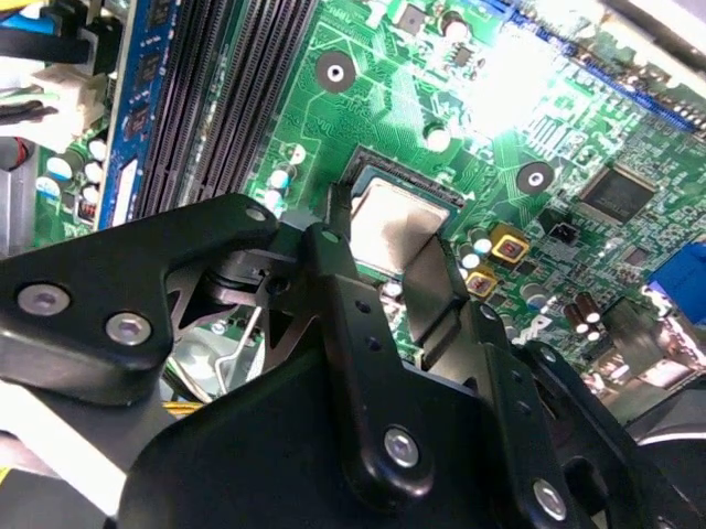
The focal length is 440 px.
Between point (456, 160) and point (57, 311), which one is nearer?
point (57, 311)

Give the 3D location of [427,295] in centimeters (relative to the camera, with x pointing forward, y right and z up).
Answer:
(14.4, 2.5, -1.1)

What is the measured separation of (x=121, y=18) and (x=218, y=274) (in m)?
0.076

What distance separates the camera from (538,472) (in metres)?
0.074

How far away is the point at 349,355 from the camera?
76 mm

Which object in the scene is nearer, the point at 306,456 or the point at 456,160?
the point at 306,456

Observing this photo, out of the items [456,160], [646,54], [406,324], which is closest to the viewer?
[646,54]

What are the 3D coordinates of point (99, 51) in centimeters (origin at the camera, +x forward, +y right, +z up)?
(10.9, -6.4, 5.4)

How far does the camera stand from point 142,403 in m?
0.067

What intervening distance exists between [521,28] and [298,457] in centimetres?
11.6

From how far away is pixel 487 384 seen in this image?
0.093 metres

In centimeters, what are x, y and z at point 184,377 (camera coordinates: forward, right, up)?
(20.1, -7.8, -5.4)

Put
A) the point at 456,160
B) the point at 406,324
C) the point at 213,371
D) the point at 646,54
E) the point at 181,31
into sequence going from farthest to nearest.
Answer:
the point at 213,371, the point at 406,324, the point at 456,160, the point at 181,31, the point at 646,54

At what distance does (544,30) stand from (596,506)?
0.372 ft

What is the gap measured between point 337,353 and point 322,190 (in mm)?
87

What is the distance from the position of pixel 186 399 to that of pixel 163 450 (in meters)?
0.161

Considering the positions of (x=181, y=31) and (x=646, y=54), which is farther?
(x=181, y=31)

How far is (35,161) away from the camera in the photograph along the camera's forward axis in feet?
0.529

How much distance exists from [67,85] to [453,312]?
0.403 feet

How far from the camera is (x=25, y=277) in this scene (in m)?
0.064

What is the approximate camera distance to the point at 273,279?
0.110m

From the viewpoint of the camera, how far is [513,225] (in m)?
0.159

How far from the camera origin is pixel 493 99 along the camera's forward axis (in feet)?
0.439
